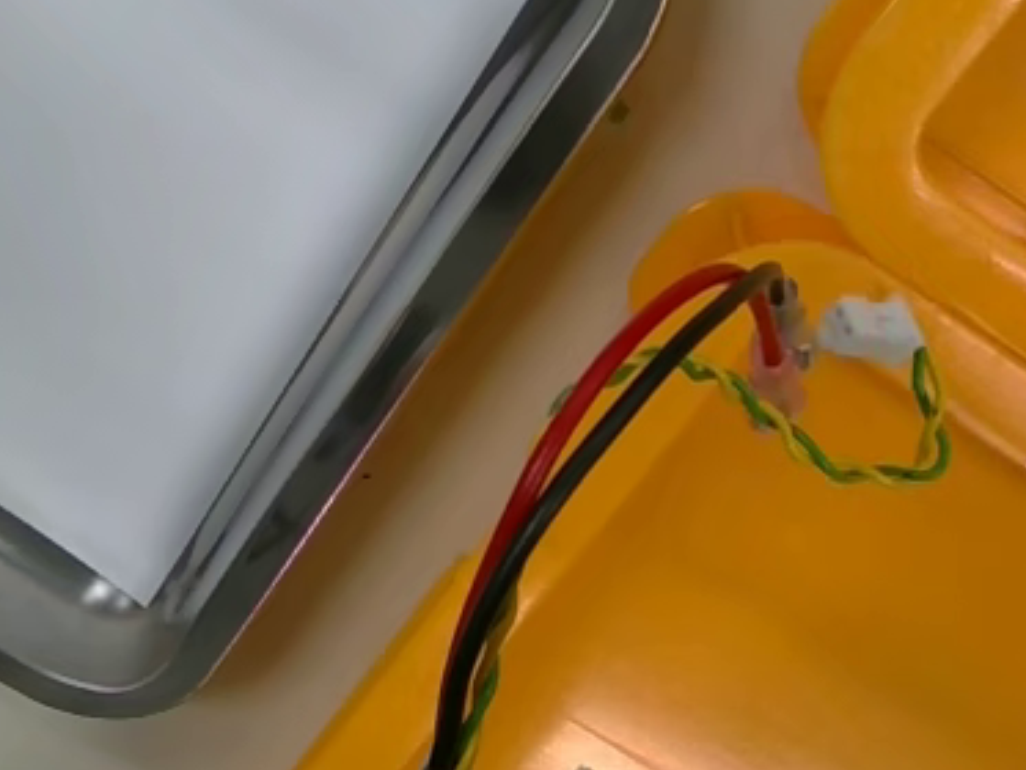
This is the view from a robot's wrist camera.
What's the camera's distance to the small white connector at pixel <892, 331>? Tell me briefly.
It's about 7.0 inches away.
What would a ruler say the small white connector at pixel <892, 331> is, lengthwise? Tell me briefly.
About 0.6 inches.
